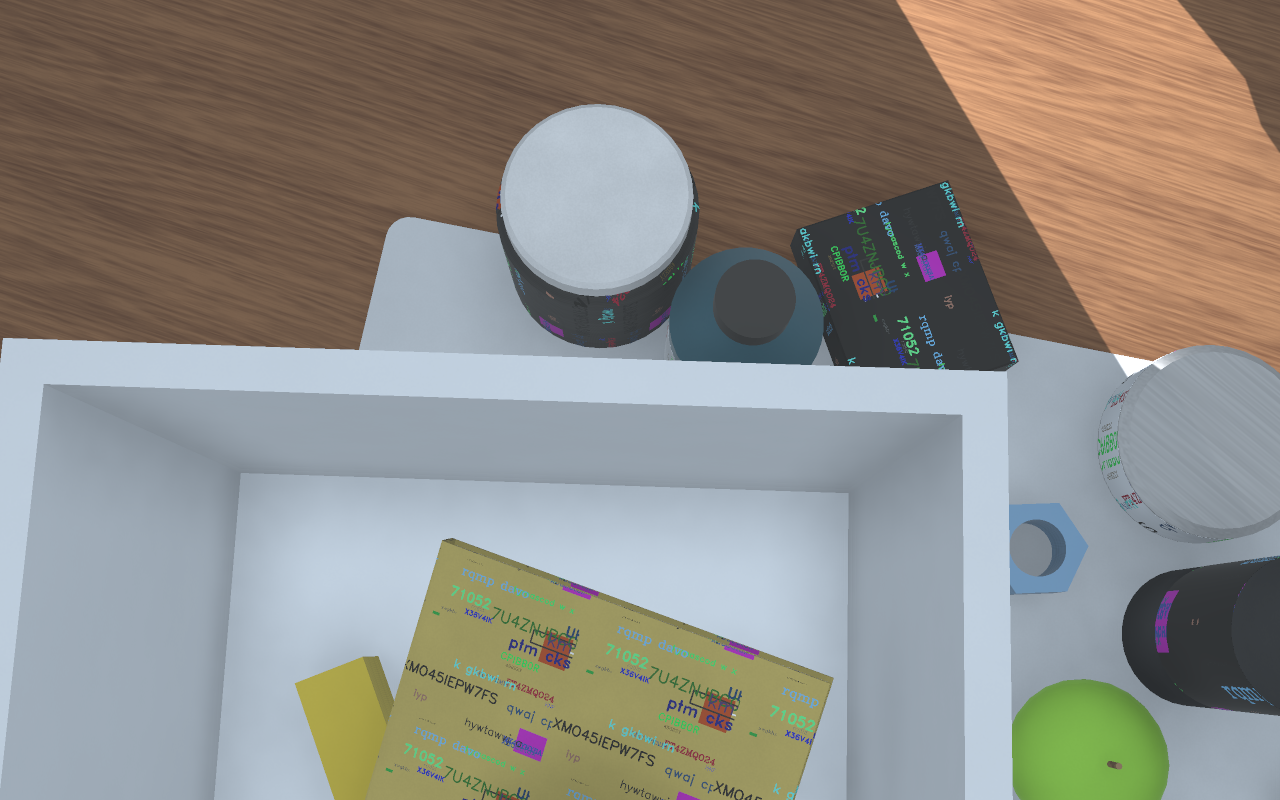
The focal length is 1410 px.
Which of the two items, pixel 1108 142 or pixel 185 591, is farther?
pixel 1108 142

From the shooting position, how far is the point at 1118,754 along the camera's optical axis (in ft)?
1.831

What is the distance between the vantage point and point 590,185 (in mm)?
553

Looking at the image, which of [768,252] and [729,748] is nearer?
[729,748]

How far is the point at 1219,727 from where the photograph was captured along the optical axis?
0.619 metres

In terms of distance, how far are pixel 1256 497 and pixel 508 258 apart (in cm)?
33.3

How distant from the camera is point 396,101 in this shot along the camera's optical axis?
667 millimetres

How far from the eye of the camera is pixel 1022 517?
614 mm

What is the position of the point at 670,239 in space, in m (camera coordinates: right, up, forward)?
(0.012, 0.063, 0.549)

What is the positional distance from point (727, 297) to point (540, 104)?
196mm

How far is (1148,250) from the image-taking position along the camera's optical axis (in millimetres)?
658

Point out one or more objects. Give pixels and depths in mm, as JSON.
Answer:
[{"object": "jar", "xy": [597, 224], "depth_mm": 550}, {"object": "nut", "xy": [1061, 544], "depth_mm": 618}]

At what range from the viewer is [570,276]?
1.792ft

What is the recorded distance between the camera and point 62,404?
43.1cm

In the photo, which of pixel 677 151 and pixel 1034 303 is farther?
pixel 1034 303

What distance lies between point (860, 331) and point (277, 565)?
0.912 feet

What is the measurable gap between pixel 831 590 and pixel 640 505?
0.093 metres

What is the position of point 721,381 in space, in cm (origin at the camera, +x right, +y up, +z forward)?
(2.4, 0.6, 41.9)
